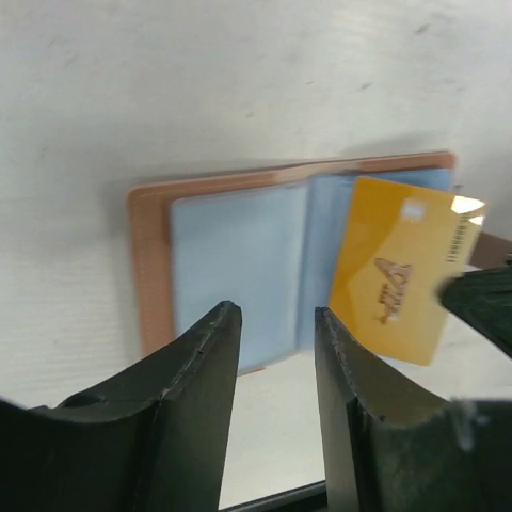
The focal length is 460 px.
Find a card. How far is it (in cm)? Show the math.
Location: (414, 224)
Edge pixels: (339, 257), (444, 281)
Size in the image = √((444 - 339)² + (281 - 257)²) = 108 px
Physical size ≈ 4.7 cm
Distance from the camera = focal length · physical size / size in the image = 460 · 4.7 / 108 = 20.0 cm
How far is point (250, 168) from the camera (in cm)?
18.8
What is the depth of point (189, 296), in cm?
20.2
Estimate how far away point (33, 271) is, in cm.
16.9
